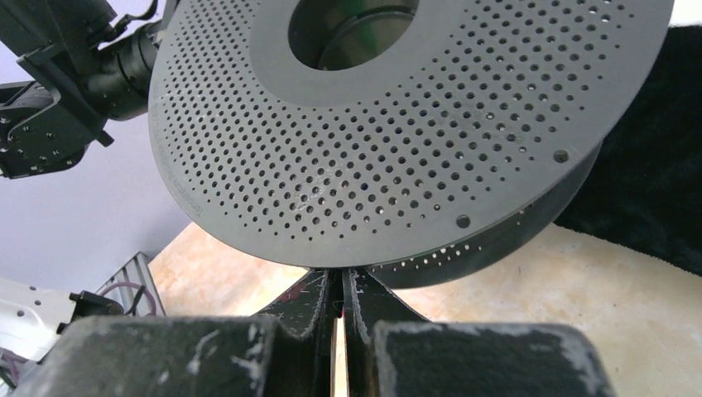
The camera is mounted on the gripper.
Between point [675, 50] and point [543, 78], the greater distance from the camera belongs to point [675, 50].
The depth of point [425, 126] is 11.1 centimetres.
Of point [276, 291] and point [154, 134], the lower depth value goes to point [154, 134].
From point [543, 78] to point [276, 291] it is 46.3 centimetres.
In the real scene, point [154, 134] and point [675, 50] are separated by 29.9 centimetres, point to point.
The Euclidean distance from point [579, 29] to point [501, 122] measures 3.8 centimetres.
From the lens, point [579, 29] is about 10.6 centimetres away.
